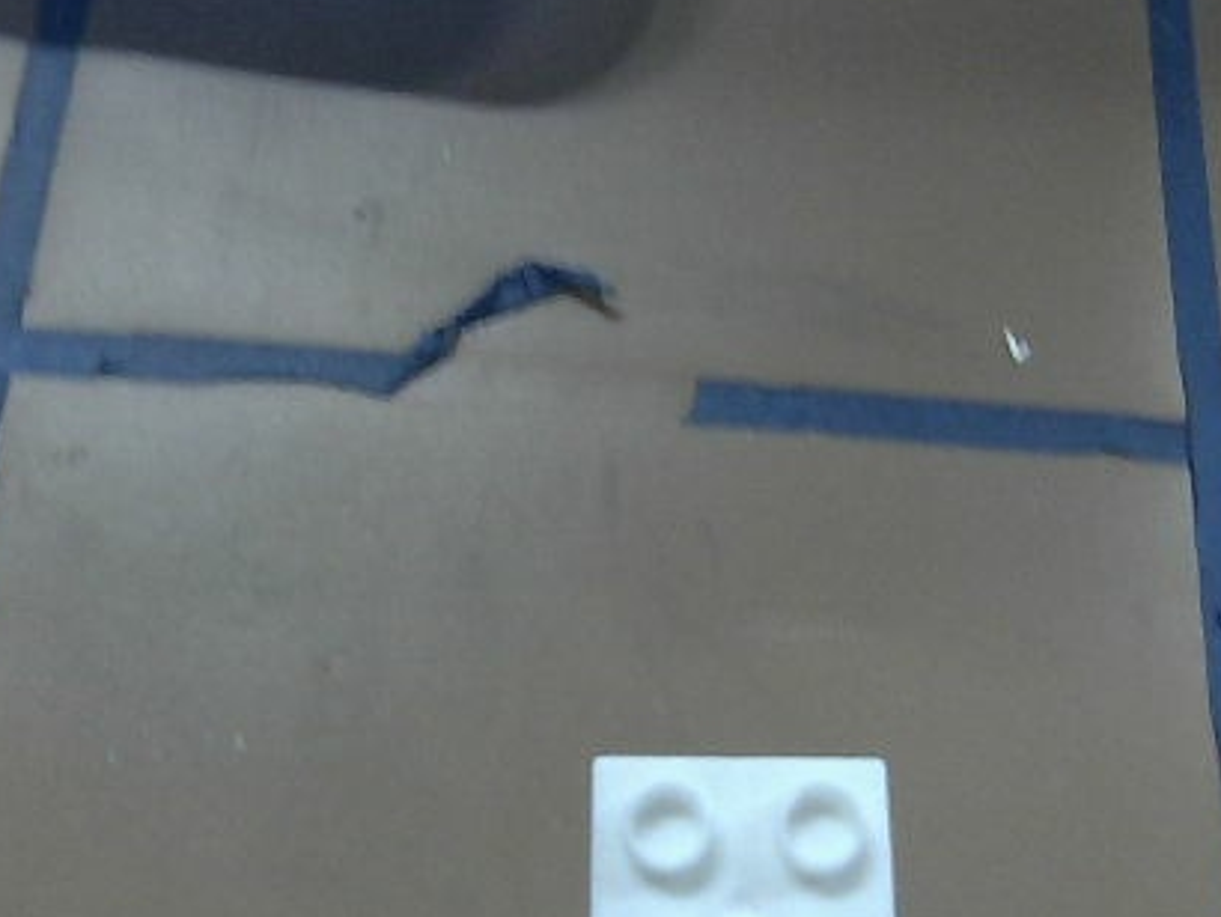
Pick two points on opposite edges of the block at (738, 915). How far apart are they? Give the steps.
Actual span: about 3.1 cm
Edges: (591, 915), (894, 915)
Apparent span = 894 - 591 = 303 px
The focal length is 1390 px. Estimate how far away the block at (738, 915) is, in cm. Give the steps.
Distance = focal length * actual span / apparent span = 1390 * 3.1 / 303 = 14.2 cm
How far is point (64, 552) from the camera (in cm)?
25.4
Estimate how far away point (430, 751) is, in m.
0.248
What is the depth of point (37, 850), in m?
0.238
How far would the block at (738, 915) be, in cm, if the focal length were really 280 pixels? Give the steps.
Distance = focal length * actual span / apparent span = 280 * 3.1 / 303 = 2.9 cm
